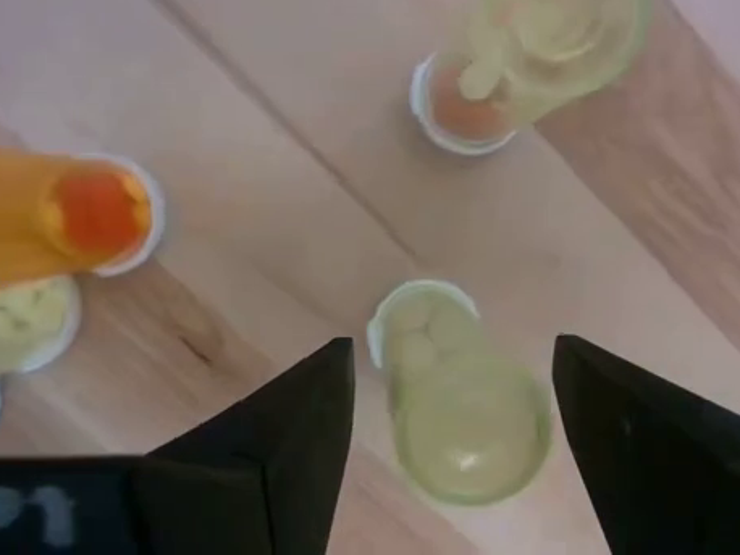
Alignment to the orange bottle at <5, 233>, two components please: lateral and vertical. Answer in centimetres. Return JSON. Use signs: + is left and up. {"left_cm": 6.7, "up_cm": 3.5}
